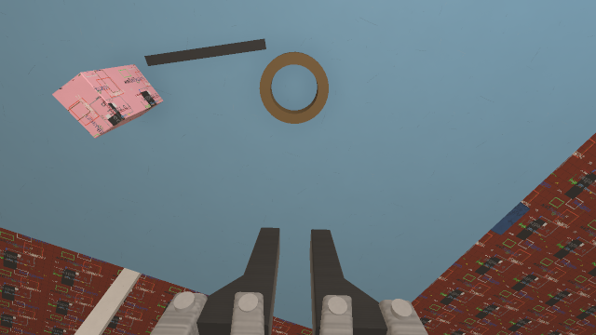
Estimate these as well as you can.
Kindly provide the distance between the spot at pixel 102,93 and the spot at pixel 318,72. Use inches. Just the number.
11
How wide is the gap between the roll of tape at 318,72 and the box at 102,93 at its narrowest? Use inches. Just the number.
7
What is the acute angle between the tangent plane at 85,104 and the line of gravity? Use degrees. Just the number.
90
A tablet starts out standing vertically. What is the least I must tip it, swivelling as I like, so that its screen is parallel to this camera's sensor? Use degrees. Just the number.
64
